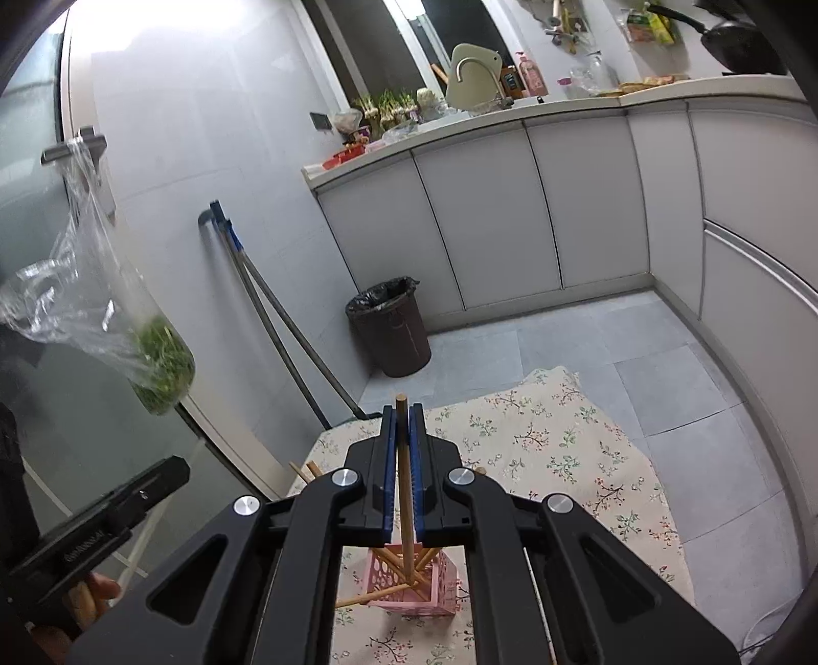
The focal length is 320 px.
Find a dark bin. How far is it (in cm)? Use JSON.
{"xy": [384, 315], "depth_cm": 102.8}
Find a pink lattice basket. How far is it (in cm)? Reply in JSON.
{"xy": [441, 603], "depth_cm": 22.0}
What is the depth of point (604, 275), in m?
1.035
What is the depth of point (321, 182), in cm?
104.9
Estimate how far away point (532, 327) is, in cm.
113.2
